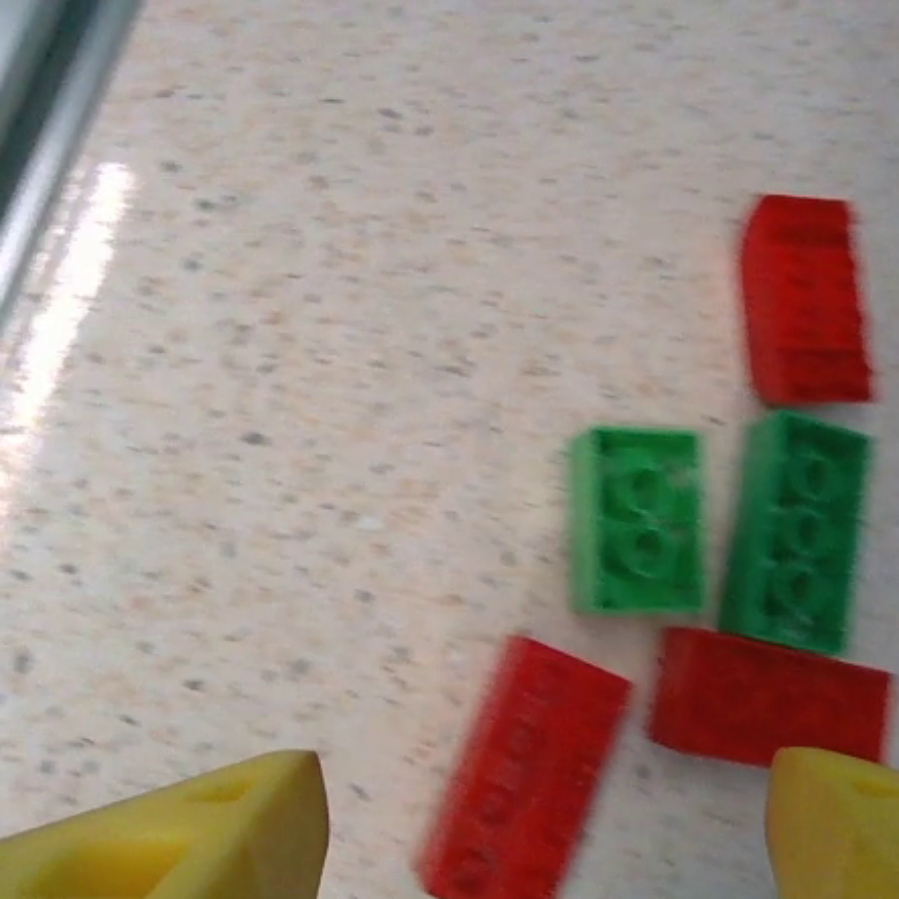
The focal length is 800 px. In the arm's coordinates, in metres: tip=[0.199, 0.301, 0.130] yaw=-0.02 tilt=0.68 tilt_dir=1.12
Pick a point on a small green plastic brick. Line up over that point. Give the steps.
Small green plastic brick: pixel (638, 477)
Where the gripper would land: (398, 695)
Offset right in the picture ≈ 0.059 m
Offset up in the picture ≈ 0.055 m
Picture right, in the arm's axes = (cos(yaw), sin(yaw)) = (cos(-0.02), sin(-0.02)) = (1.000, -0.020)
Picture up, in the arm's axes = (-sin(yaw), cos(yaw)) = (0.020, 1.000)
Move = offset right · picture right + offset up · picture up = 0.059 · (1.000, -0.020) + 0.055 · (0.020, 1.000) = (0.060, 0.054) m
New position = tip + move = (0.199, 0.301) + (0.060, 0.054) = (0.259, 0.355) m
Length of the move = √(0.060² + 0.054²) = 0.081 m
Lined up before the move (within 0.02 m)? 0.081 ≥ 0.02, so no
